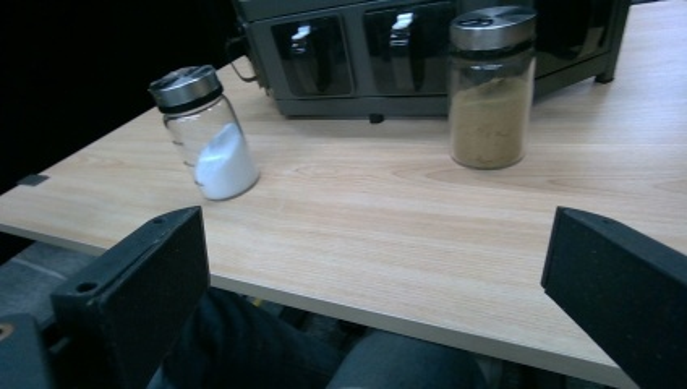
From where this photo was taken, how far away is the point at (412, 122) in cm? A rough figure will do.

44

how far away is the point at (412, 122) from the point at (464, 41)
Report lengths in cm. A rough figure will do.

16

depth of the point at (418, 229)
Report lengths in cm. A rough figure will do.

29

